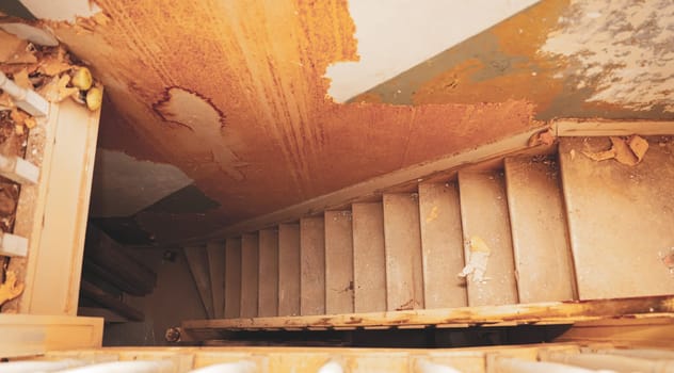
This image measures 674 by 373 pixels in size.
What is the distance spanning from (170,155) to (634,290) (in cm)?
240

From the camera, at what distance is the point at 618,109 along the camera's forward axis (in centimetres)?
198

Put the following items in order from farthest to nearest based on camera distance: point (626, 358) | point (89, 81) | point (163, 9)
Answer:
point (89, 81), point (163, 9), point (626, 358)

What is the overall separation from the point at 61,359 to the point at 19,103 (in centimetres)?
94

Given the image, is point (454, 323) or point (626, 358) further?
point (454, 323)

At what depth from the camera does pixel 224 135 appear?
234 cm

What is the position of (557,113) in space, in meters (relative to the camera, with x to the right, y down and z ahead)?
(0.99, -0.33, 2.05)

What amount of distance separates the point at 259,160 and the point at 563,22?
5.52 ft

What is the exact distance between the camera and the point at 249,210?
11.5 ft

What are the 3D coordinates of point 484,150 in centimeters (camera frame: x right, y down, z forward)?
(78, -19, 242)

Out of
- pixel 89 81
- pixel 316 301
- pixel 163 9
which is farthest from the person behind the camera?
pixel 316 301

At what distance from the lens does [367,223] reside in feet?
10.3

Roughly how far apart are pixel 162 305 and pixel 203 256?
0.80 metres

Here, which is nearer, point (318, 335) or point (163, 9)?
point (163, 9)

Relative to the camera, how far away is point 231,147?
97.3 inches

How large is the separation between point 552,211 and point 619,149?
0.42m

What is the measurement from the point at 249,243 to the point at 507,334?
226 centimetres

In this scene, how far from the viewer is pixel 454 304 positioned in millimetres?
2580

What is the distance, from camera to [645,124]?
2086 mm

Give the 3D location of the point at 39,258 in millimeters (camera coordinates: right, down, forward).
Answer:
(-1081, 262, 1666)

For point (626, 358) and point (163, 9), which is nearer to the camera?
point (626, 358)

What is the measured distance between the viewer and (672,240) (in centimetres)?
204

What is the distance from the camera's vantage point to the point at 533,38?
156 cm
